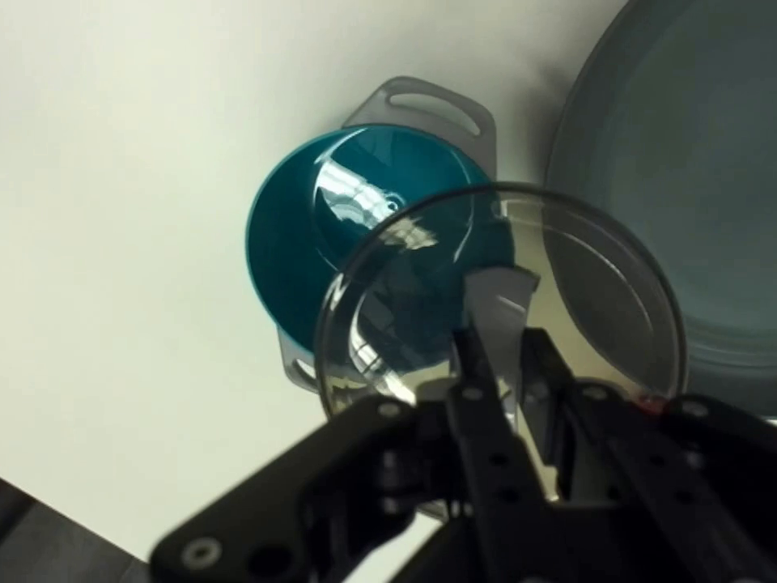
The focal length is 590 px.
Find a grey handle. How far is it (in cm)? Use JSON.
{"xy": [379, 112], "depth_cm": 22.3}
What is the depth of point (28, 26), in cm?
30.4
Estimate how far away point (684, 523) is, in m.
0.08
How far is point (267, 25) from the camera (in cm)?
29.3
